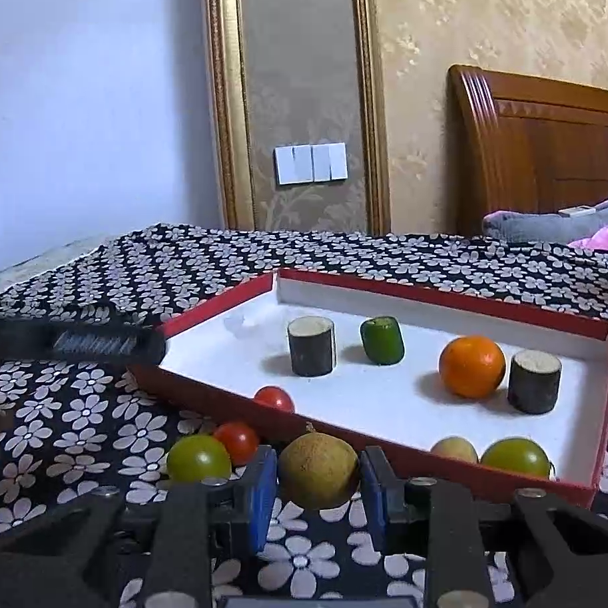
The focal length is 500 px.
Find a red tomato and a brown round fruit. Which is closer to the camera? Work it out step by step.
Red tomato: at (238, 440), depth ≈ 26.9 cm
Brown round fruit: at (317, 470), depth ≈ 13.5 cm
Depths: 13.5 < 26.9
Answer: brown round fruit
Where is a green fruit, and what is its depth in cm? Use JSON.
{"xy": [516, 459], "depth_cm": 21.6}
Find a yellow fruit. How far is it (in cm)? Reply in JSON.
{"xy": [453, 450], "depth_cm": 23.1}
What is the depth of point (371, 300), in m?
0.43
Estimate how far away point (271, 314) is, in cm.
46.4
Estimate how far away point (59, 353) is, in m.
0.17
